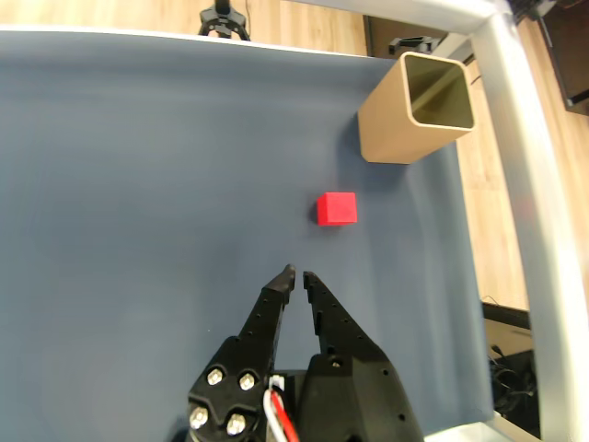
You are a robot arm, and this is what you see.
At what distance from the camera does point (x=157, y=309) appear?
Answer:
It's 0.217 metres away.
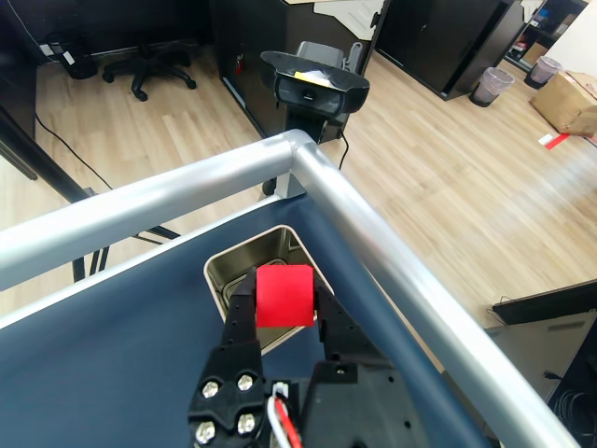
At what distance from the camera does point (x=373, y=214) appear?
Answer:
It's 0.168 metres away.
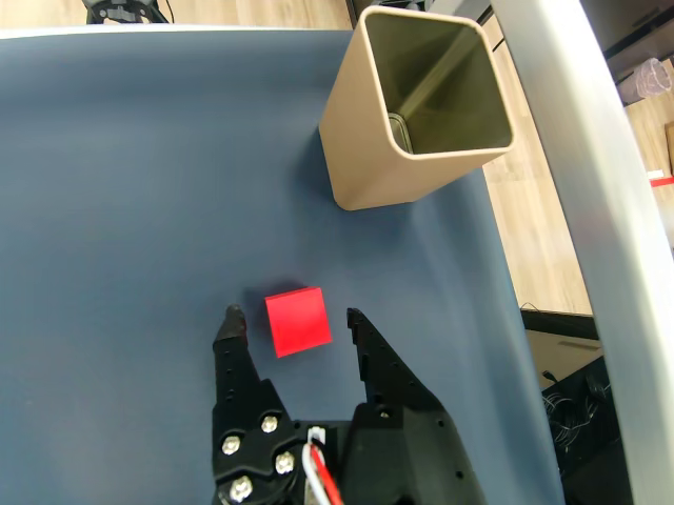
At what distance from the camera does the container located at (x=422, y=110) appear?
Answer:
It's 0.190 metres away.
